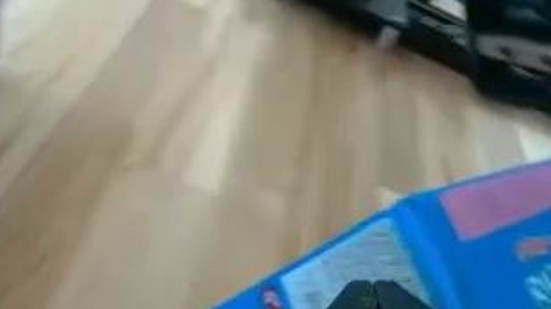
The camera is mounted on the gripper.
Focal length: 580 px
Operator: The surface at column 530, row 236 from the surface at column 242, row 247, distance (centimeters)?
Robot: 15.6 centimeters
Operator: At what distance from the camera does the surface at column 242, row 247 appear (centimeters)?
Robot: 26.1 centimeters
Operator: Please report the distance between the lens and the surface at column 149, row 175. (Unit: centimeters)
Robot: 27.3 centimeters
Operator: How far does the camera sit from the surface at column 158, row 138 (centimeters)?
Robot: 29.5 centimeters
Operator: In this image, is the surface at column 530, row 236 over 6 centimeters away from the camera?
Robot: yes
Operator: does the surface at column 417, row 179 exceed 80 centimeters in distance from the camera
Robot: no
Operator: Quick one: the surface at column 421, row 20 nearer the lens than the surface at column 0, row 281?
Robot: no
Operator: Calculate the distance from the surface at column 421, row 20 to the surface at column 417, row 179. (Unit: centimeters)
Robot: 18.9 centimeters
